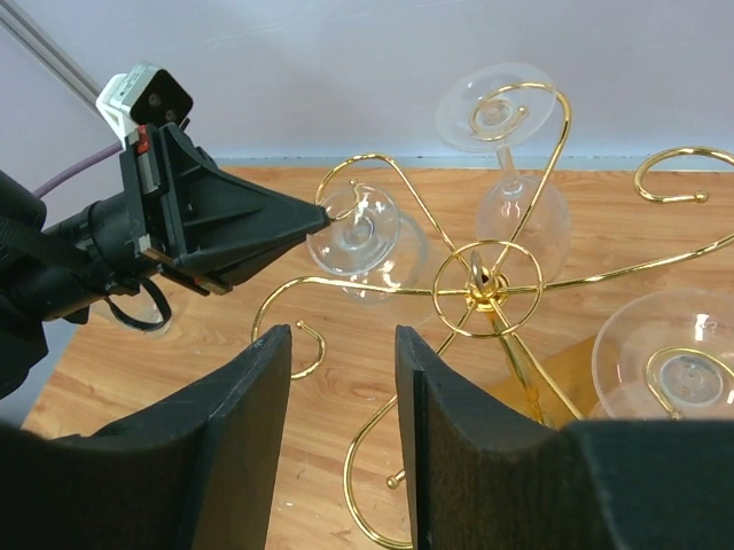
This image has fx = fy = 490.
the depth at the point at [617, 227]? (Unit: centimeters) It's roughly 58.5 centimeters from the lens.
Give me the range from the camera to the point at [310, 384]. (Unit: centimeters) Estimated at 63.2 centimeters.
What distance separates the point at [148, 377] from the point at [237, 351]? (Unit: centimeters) Roughly 15.8 centimeters in a straight line.
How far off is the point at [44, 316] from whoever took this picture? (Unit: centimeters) Roughly 31.7 centimeters.
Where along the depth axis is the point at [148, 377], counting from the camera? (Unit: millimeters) It's about 739 millimeters away.
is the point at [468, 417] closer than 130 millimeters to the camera Yep.
